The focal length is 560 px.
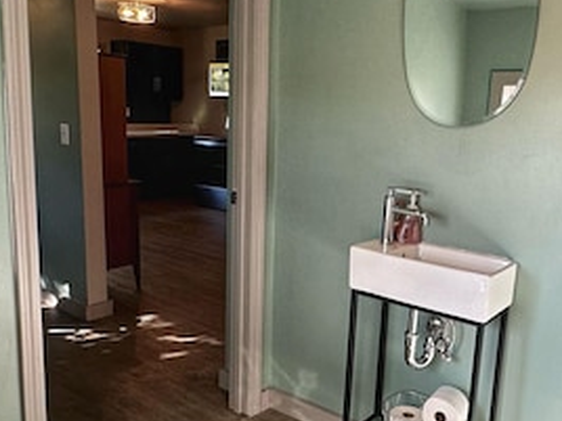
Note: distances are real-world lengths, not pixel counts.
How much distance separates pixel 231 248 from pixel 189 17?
5.80m

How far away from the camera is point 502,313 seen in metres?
1.67

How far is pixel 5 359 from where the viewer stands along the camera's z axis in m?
1.66

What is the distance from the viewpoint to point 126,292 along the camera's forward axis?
4.08 meters

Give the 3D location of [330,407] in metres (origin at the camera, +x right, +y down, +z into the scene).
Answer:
(0.22, 0.81, 2.30)

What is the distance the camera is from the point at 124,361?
3.02 m

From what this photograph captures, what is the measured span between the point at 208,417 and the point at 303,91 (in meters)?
1.42

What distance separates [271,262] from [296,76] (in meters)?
0.79

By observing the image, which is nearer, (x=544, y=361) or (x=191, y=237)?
(x=544, y=361)

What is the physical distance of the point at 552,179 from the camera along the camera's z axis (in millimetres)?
1569

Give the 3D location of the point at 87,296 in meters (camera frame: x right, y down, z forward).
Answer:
(-1.10, 0.51, 3.58)

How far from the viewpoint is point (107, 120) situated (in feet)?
12.5

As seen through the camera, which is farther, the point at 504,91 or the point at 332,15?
the point at 332,15

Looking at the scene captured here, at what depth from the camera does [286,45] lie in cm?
224

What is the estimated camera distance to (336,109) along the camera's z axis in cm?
211

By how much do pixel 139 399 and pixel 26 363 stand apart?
103 cm

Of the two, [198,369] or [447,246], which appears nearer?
[447,246]

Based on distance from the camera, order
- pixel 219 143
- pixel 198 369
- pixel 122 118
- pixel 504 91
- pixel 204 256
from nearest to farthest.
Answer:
pixel 504 91
pixel 198 369
pixel 122 118
pixel 204 256
pixel 219 143

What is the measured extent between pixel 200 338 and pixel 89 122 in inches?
53.7

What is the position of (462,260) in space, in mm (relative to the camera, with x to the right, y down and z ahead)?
(603, 164, 1752)

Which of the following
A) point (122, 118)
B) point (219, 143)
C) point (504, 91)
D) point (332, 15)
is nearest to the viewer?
point (504, 91)

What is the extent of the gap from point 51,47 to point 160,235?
2.60 metres

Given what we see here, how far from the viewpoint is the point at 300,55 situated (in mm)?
2193
